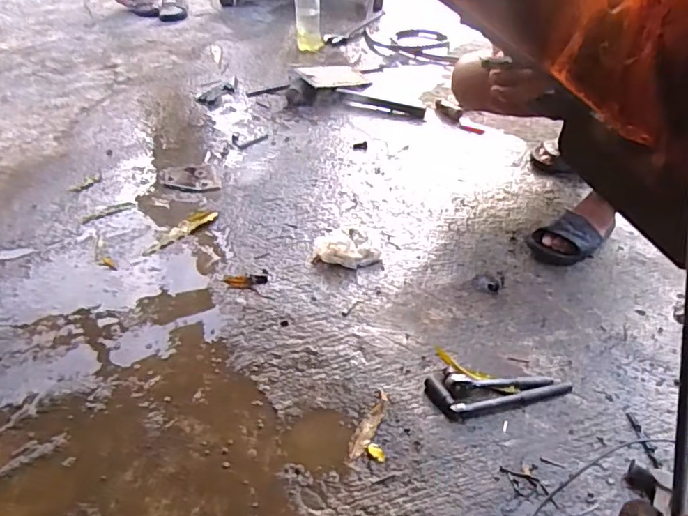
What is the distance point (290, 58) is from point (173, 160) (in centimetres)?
75.5

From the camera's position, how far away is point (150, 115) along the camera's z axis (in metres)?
1.662

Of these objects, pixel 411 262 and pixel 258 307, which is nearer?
pixel 258 307

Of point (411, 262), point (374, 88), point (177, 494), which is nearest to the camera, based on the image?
point (177, 494)

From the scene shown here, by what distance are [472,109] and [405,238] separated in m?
0.636

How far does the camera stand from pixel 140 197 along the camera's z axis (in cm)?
134.4

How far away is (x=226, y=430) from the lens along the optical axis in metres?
0.886

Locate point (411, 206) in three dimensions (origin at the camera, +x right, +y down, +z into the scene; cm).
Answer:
(16.4, -12.6, 133.3)

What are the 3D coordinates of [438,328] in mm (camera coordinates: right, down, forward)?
(180, 134, 1042)

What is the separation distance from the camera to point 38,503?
790 millimetres

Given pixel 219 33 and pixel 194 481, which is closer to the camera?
pixel 194 481

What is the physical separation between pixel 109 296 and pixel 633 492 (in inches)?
38.31

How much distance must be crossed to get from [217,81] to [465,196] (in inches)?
38.48

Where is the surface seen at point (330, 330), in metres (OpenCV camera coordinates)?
(-0.025, 0.135, 1.039)

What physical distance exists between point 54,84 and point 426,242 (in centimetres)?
140.5

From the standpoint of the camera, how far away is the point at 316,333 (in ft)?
3.397

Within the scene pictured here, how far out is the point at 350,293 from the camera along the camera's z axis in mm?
1115

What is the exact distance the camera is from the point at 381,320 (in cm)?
105.9

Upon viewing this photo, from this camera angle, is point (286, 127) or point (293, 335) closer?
point (293, 335)

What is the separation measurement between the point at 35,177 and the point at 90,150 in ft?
0.544

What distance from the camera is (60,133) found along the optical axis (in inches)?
63.26

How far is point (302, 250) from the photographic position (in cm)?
121.0

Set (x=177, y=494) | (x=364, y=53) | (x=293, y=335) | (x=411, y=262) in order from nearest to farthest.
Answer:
(x=177, y=494) → (x=293, y=335) → (x=411, y=262) → (x=364, y=53)
